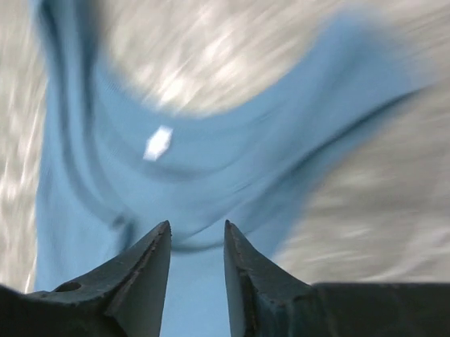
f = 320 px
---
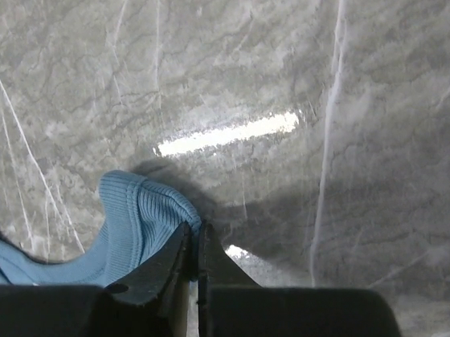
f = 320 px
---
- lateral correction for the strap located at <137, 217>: Left.
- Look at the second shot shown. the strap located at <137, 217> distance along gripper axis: 11 mm.
